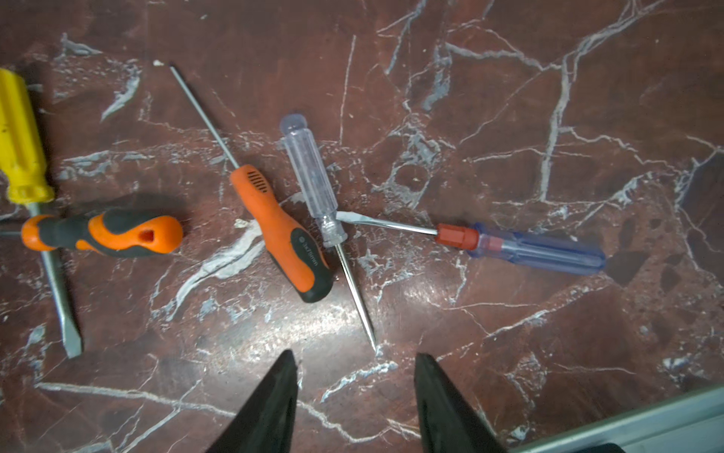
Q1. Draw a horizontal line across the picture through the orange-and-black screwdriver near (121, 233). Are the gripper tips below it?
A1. Yes.

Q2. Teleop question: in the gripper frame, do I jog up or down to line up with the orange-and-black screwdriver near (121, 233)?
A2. Up.

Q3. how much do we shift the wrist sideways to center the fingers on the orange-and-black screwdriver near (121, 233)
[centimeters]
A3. Left 13 centimeters.

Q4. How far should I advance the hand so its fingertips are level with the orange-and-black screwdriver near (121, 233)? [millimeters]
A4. 57 millimeters.

